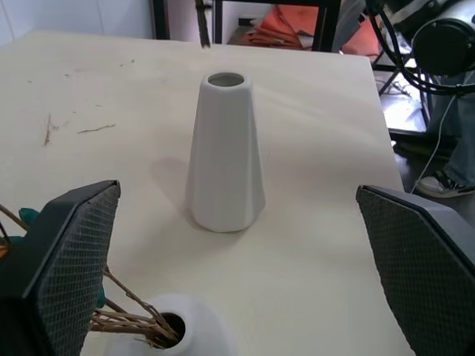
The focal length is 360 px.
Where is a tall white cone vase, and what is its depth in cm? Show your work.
Location: (226, 197)
Endpoints: (212, 74), (229, 231)
Span in the image = sqrt((229 - 212)**2 + (231 - 74)**2) = 158 px
Actual span ~ 13.8 cm
Distance from the camera = focal length * actual span / span in the image = 360 * 13.8 / 158 = 31.4 cm
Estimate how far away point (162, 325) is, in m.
0.16
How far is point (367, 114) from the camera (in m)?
0.52
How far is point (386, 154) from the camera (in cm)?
42.9
